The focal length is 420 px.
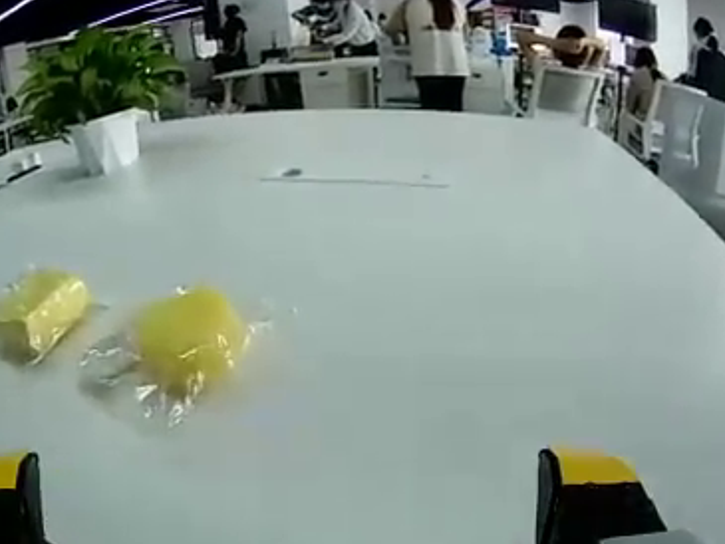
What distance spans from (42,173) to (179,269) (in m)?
0.887

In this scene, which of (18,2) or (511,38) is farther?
(18,2)

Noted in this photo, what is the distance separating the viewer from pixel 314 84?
3023mm

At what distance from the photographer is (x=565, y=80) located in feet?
6.148

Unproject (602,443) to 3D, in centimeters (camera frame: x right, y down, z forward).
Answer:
(16.0, 10.7, 22.2)

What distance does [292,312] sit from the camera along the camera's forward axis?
349mm

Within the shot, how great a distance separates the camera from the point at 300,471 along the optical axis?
21.9 cm

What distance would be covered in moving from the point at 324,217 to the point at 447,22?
235.5 centimetres

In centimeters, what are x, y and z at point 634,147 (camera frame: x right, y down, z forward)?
(180.0, -78.0, 221.2)

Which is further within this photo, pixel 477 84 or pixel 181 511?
pixel 477 84

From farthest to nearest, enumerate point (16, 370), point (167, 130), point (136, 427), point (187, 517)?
point (167, 130)
point (16, 370)
point (136, 427)
point (187, 517)

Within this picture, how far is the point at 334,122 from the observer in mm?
1023

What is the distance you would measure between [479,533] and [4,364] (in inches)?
15.97

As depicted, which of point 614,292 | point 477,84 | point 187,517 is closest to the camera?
point 187,517

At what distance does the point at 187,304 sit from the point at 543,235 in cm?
38.9

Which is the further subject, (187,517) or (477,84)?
(477,84)

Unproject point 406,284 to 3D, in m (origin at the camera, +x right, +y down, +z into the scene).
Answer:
(0.040, 0.012, 0.383)

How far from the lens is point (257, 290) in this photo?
380mm

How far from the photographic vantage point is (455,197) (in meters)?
0.559

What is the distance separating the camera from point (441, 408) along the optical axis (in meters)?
0.259

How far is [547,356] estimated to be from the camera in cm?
29.5

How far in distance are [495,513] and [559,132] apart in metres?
0.985

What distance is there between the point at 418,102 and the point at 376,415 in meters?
3.191
